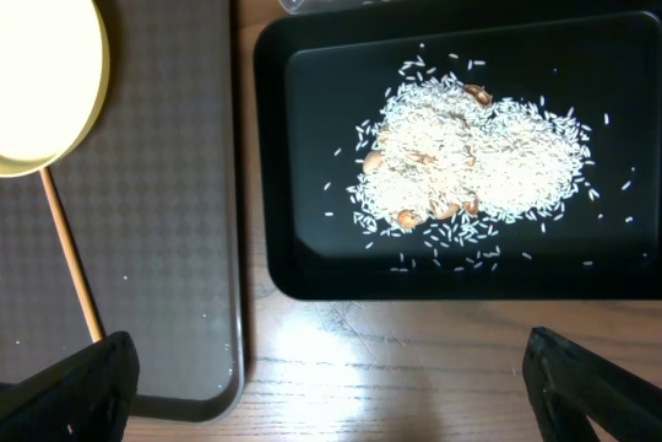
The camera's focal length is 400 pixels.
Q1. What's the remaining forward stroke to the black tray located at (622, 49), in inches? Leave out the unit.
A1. 8.1

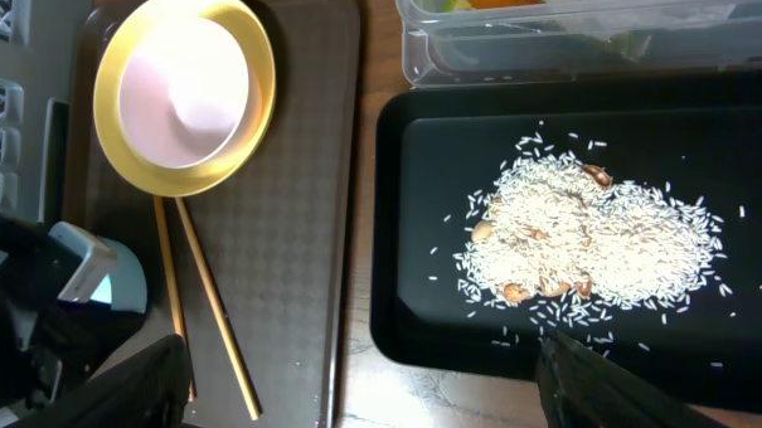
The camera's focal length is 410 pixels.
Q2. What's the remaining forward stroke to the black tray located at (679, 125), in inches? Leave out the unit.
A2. 7.6

